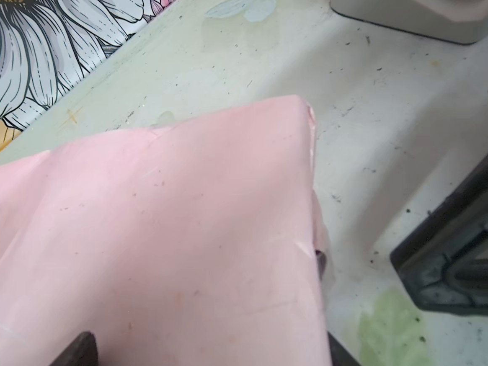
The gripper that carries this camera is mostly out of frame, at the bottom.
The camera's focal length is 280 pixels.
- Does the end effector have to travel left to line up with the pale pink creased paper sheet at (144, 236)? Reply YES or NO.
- YES
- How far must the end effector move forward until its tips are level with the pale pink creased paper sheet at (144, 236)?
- 0.033 metres
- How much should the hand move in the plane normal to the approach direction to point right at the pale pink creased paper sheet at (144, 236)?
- 0.023 metres to the left, 0.020 metres up
